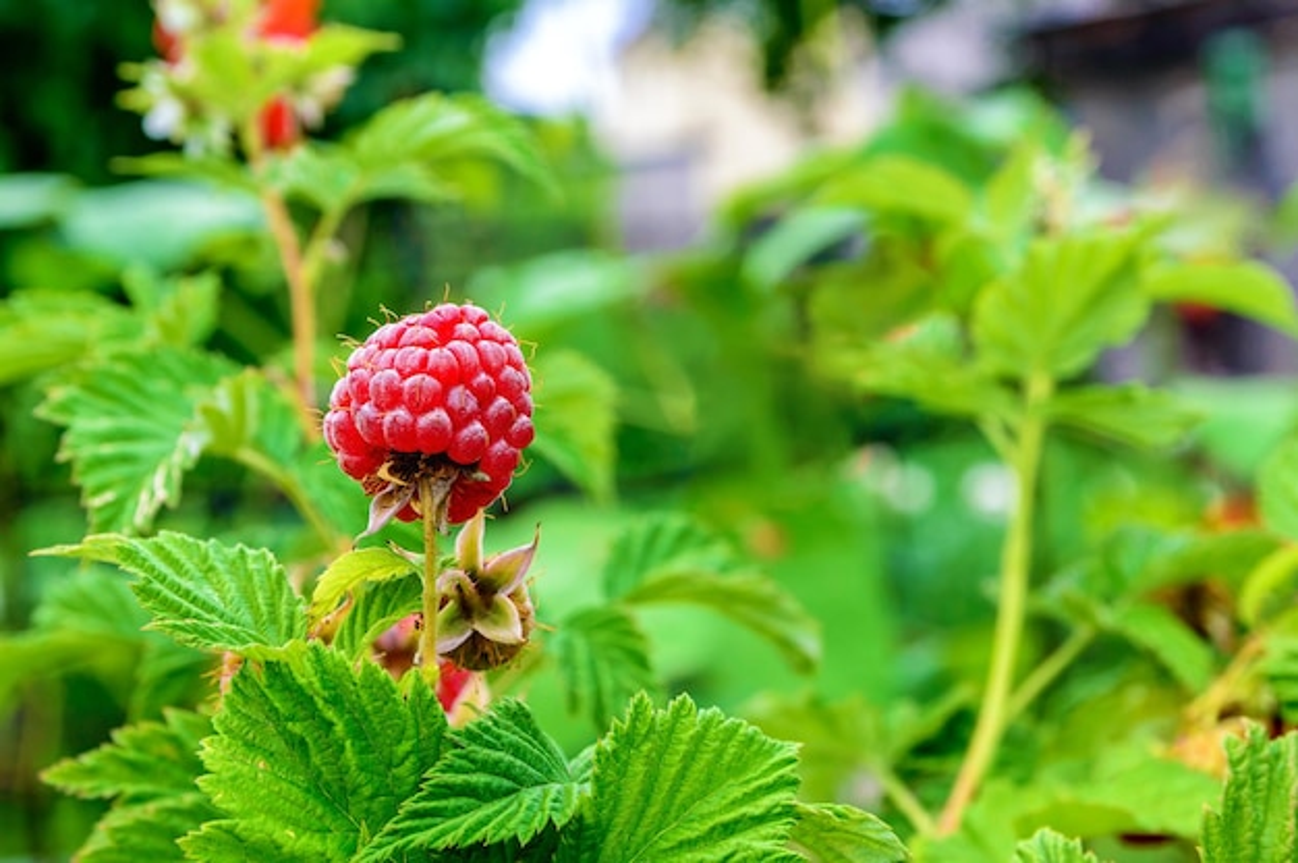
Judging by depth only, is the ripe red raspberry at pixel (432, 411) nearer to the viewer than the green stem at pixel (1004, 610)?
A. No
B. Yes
B

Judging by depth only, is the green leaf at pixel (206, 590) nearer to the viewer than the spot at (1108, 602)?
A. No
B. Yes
B

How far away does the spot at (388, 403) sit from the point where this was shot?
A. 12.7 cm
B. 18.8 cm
B

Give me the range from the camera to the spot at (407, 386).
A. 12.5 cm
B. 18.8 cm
B

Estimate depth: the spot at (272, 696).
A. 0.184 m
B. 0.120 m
A

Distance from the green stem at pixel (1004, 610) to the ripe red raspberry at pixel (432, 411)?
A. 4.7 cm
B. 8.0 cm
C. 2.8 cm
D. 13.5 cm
D

